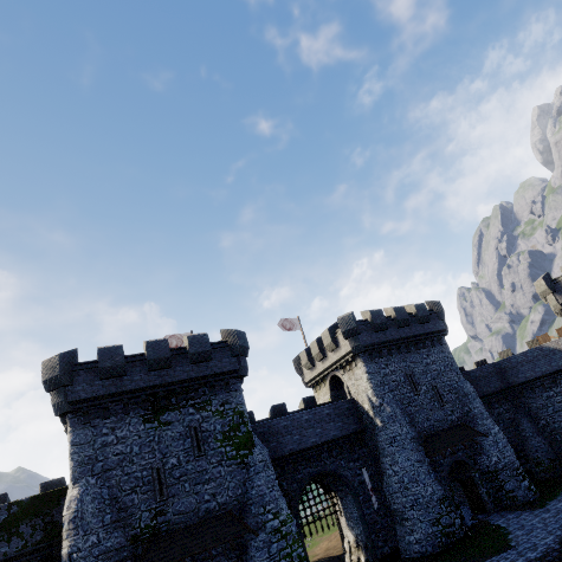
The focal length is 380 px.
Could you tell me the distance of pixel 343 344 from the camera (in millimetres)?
30982

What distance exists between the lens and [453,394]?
101 ft

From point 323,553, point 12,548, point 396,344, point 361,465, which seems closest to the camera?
point 12,548

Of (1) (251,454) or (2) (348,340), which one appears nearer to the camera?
(1) (251,454)

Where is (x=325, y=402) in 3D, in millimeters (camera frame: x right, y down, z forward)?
(4225, 11076, 33712)

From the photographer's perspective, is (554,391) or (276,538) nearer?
(276,538)

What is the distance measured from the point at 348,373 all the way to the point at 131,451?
56.5ft

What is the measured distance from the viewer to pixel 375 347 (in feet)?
99.0

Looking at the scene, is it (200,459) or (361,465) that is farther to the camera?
(361,465)

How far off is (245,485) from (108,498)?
727cm

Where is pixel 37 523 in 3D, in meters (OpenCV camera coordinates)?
(-12.78, 12.91, 20.89)

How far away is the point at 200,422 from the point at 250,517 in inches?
240

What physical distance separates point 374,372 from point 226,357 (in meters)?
11.9

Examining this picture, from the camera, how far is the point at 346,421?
2953 centimetres

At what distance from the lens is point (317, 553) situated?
3612 cm

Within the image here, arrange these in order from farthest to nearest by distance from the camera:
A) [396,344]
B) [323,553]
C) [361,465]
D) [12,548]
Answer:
[323,553] > [396,344] > [361,465] > [12,548]

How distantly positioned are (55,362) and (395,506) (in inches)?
938

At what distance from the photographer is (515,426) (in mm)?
33048

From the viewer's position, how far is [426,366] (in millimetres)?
31450

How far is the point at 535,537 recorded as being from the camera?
63.9ft

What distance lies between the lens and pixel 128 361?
23.4 meters

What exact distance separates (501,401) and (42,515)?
119 ft

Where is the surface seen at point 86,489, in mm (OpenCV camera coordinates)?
(-9777, 10669, 19942)
